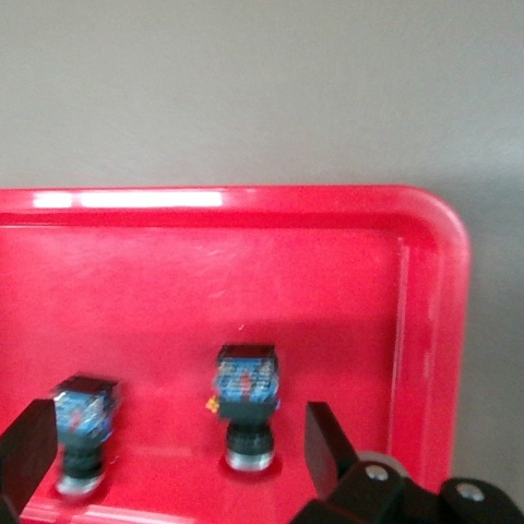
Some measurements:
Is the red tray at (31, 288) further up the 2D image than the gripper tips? yes
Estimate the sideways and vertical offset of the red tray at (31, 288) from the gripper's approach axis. left 0.109 metres / up 0.037 metres
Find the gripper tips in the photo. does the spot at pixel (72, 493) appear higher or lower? lower
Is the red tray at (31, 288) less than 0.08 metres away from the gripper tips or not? no
